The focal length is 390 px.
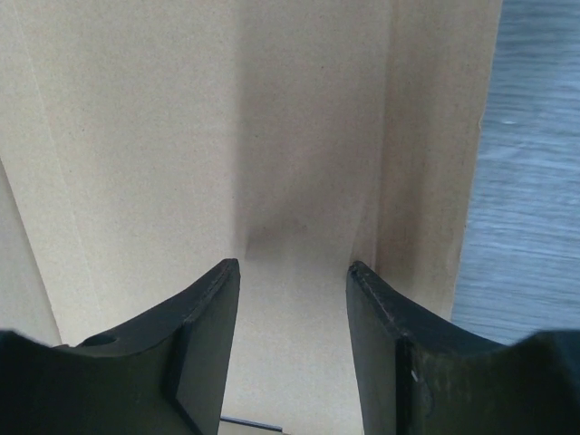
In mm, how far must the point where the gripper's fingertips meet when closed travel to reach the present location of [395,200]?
47

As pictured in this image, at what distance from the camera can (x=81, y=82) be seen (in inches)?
5.67

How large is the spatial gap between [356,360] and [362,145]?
0.07 metres

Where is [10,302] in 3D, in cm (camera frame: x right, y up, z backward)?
(-14.8, -4.5, -20.8)

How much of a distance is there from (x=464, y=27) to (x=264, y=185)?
80 mm

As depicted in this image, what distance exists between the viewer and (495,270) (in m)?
0.14

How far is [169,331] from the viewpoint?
0.266 ft

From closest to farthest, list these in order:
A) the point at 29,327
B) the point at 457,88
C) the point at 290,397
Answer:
the point at 457,88 < the point at 290,397 < the point at 29,327

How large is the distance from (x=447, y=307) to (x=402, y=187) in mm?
51

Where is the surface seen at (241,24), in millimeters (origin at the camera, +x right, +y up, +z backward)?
(-15, 60, -122)

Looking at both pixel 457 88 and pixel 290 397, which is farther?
pixel 290 397

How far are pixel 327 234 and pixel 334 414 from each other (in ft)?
0.32

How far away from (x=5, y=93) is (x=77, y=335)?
0.12m

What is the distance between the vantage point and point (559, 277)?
132 mm

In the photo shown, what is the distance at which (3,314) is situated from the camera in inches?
8.43

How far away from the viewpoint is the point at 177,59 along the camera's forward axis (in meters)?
0.13

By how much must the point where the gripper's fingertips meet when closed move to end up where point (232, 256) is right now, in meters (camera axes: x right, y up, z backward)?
(-0.023, 0.004, -0.012)

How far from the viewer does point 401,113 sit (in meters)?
0.12

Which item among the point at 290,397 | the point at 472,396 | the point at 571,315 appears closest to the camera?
the point at 472,396

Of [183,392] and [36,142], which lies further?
[36,142]

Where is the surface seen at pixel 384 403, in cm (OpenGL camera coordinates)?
(2.0, -4.0, -8.2)

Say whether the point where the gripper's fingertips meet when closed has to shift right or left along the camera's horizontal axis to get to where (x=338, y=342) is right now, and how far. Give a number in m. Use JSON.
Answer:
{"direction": "right", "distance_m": 0.021}

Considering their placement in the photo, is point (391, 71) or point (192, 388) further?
point (391, 71)

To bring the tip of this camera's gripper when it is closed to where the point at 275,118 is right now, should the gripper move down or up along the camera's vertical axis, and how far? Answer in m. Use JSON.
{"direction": "up", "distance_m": 0.053}

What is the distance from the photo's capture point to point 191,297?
104mm

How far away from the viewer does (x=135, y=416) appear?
5.8cm

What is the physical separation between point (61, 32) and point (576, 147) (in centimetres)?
17.2
